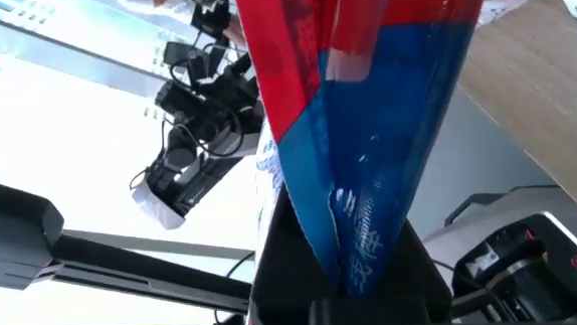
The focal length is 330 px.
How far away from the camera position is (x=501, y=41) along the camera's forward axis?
443mm

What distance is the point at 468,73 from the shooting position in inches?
18.78

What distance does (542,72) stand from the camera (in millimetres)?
389

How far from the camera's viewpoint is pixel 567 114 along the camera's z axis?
1.171 feet

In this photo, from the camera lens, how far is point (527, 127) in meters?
0.391

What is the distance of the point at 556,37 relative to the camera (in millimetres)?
384

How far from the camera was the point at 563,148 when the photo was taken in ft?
1.161

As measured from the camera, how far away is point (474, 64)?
1.548 feet

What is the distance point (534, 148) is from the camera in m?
0.379
